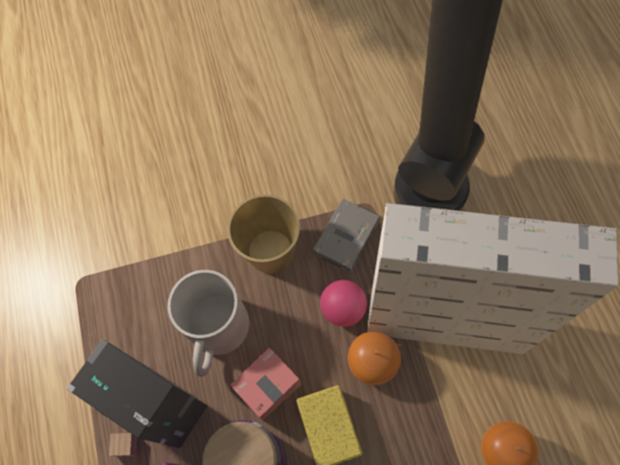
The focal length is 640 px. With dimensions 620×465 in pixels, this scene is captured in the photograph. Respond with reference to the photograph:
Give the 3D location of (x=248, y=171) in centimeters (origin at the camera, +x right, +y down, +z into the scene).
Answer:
(-9.0, -8.9, 93.5)

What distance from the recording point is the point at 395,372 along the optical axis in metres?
0.78

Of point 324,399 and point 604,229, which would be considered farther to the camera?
point 324,399

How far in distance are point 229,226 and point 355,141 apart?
0.827ft

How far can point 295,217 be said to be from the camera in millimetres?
809

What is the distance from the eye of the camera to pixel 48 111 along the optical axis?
98.8 centimetres

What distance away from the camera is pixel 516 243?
0.56m

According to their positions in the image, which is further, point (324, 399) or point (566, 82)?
point (566, 82)

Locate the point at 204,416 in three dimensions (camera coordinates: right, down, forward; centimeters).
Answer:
(-13.3, 23.2, 81.1)

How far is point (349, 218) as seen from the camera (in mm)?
878

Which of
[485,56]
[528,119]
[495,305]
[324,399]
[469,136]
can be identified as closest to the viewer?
[485,56]

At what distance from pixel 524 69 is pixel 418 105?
6.89 inches

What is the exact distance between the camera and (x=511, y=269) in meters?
0.55

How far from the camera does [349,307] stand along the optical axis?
79.7 centimetres

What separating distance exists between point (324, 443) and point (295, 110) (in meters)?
0.48

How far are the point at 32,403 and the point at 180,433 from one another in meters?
0.21

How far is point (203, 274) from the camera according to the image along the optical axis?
0.78 meters

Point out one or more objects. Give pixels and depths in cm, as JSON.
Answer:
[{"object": "box", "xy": [346, 235], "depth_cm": 86.9}, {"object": "cube", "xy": [122, 445], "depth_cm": 77.8}, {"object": "cup", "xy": [264, 232], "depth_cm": 89.5}]
